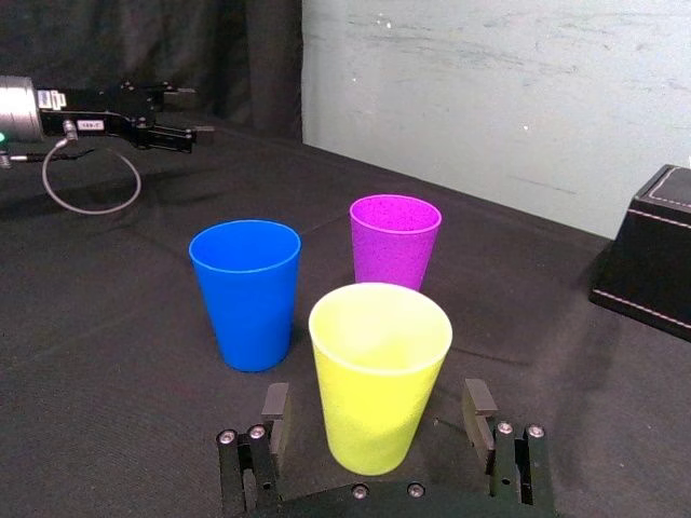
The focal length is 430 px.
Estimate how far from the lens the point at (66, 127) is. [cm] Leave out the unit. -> 38
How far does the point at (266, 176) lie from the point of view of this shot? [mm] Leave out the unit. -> 584
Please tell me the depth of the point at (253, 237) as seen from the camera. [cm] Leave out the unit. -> 28
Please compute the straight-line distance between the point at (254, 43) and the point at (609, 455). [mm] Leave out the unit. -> 966
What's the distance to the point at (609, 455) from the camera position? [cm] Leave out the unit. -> 23
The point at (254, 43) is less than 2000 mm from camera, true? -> yep
